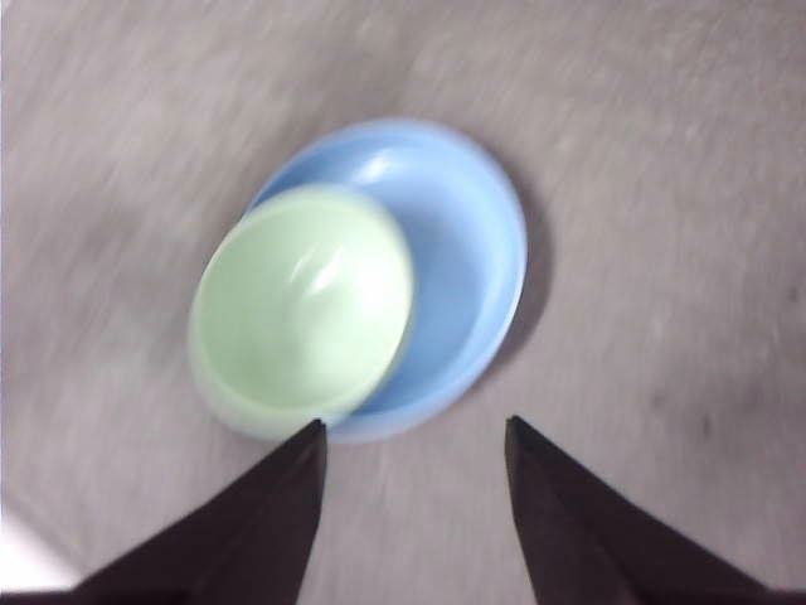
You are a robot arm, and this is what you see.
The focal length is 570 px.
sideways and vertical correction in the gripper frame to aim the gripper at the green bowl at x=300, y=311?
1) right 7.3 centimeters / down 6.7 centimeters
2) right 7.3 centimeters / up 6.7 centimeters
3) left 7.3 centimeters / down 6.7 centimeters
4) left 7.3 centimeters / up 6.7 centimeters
3
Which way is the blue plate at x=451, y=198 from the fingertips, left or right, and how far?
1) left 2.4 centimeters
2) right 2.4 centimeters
2
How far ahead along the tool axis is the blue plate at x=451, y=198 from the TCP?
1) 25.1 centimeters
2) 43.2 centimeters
1
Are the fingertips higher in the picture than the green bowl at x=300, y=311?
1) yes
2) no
2
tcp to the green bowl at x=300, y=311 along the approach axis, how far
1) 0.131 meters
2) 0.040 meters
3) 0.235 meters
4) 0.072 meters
3
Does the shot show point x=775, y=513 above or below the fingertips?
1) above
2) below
2
